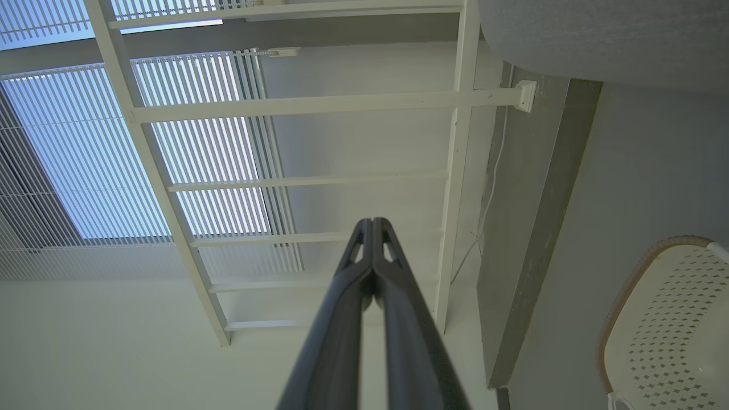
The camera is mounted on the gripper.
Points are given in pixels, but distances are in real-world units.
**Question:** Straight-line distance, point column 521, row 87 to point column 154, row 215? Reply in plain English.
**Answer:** Point column 521, row 87 and point column 154, row 215 sit about 124.4 cm from each other.

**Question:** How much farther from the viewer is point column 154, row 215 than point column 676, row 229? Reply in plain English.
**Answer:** The depth gap between point column 676, row 229 and the farther point column 154, row 215 is 61.5 cm.

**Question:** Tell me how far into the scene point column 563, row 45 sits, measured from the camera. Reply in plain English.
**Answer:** The camera sees point column 563, row 45 at a depth of 22.4 cm.

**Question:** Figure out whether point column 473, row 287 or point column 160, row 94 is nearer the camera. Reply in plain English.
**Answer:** Of point column 160, row 94 and point column 473, row 287, nearest the camera position is point column 160, row 94.

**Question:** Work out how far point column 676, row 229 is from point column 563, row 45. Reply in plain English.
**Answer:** From point column 676, row 229 to point column 563, row 45 it is 38.7 cm.

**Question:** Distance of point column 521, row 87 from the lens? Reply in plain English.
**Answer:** The distance between the lens and point column 521, row 87 is 63.4 cm.

